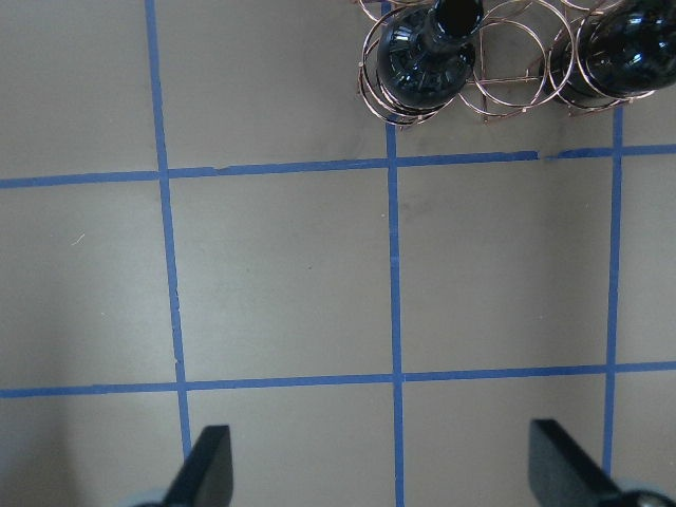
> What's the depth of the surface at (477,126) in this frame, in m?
About 0.517 m.
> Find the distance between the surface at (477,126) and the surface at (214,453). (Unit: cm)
About 46.6 cm.
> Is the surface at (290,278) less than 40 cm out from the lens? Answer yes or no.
No.
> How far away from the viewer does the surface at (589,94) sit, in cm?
About 43.6 cm.
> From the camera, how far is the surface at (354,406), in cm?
About 56.1 cm.
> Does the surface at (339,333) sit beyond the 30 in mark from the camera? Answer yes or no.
No.
